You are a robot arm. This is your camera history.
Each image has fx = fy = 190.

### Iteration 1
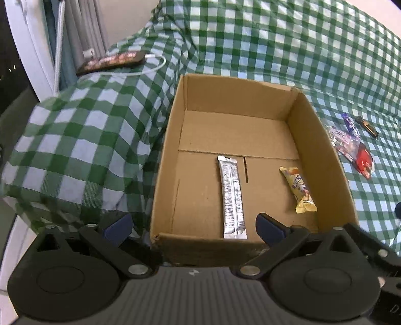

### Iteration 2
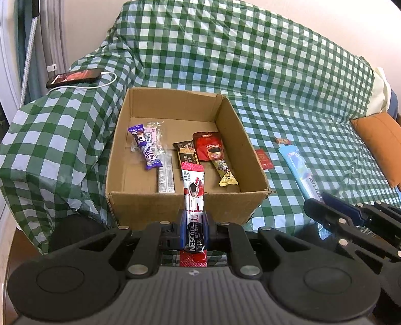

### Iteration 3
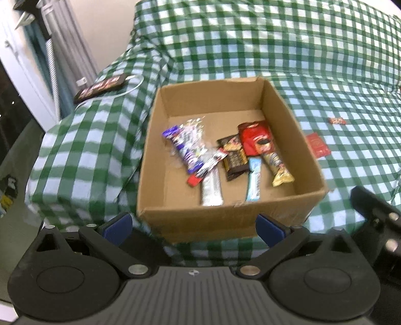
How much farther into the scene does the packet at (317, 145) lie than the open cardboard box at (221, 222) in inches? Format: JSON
{"result_in": 6.3}
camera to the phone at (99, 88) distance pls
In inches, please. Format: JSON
{"result_in": 16.6}
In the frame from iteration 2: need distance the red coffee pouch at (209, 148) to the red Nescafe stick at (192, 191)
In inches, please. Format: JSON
{"result_in": 12.9}
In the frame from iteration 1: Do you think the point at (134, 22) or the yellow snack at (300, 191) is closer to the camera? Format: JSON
{"result": "yellow snack at (300, 191)"}
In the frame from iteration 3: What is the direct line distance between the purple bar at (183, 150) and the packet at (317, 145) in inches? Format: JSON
{"result_in": 13.5}
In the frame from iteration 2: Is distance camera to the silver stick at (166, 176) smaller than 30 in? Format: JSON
{"result": true}
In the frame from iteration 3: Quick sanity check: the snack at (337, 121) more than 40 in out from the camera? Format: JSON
{"result": false}
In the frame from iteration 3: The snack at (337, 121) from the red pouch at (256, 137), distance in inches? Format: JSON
{"result_in": 12.6}
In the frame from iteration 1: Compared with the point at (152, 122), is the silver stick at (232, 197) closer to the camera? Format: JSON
{"result": true}
